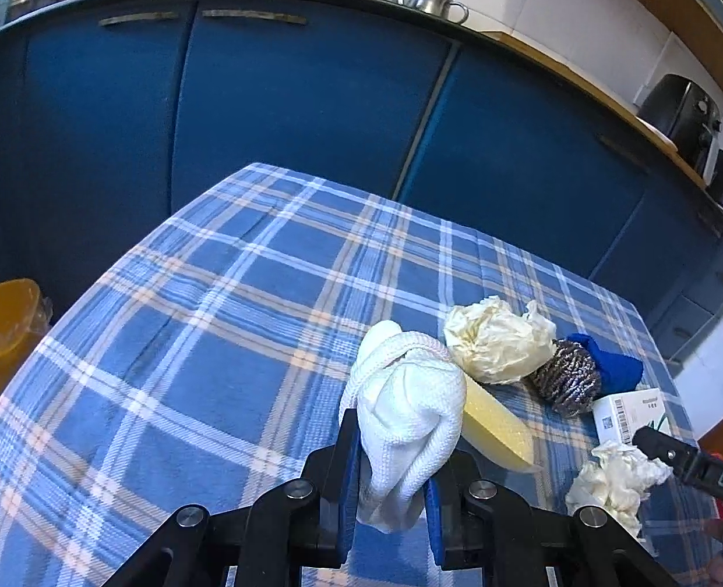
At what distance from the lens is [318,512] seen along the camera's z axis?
7.2 cm

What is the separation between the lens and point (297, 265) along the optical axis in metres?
0.269

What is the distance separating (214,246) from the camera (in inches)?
10.27

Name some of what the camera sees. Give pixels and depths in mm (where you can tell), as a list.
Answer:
- small white paper wad (615, 482): 129 mm
- checked tablecloth (181, 348): 183 mm
- white crumpled cloth wad (405, 418): 86 mm
- cream paper wad (496, 340): 202 mm
- yellow bucket (0, 331)

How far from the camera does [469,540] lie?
61 millimetres

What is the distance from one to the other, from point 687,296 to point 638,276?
0.278 metres

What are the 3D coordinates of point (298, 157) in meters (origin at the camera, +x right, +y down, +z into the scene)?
(-0.100, -0.211, 0.526)

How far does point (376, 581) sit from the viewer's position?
0.115m

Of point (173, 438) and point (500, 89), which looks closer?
point (173, 438)

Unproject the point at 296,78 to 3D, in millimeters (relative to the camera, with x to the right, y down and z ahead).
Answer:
(-99, -311, 448)

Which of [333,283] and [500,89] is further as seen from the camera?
[500,89]

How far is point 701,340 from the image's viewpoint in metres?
0.857

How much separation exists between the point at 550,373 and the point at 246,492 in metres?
0.198

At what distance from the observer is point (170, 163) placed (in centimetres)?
50.8

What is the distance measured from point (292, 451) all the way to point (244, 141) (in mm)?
487

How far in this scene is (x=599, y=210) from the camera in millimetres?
575

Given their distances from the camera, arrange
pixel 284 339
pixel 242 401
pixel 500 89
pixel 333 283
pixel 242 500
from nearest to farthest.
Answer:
pixel 242 500, pixel 242 401, pixel 284 339, pixel 333 283, pixel 500 89

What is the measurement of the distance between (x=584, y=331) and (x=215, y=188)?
401mm
